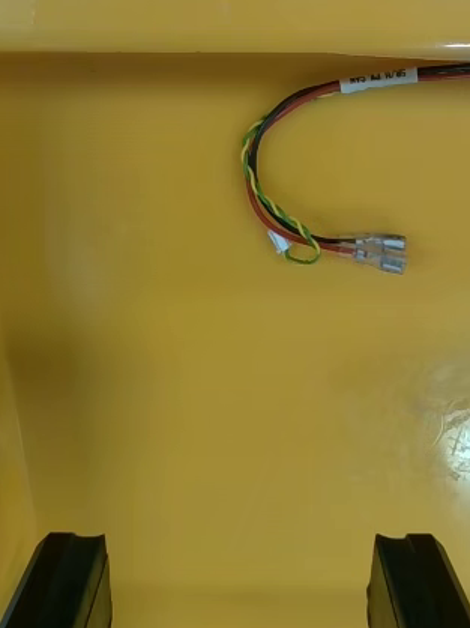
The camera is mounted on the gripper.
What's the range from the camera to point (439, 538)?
Approximately 26.0 cm.

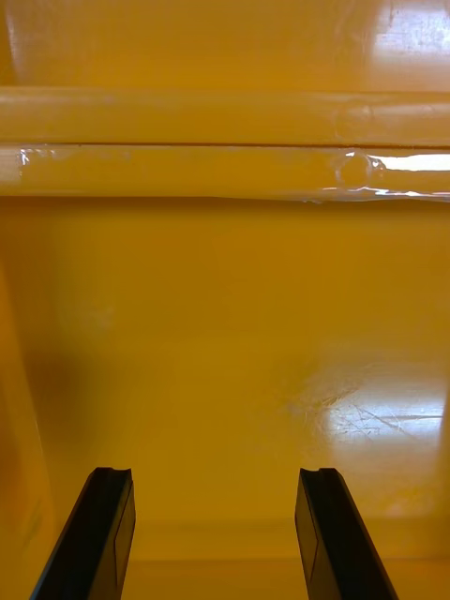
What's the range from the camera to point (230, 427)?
Approximately 23.2 cm.

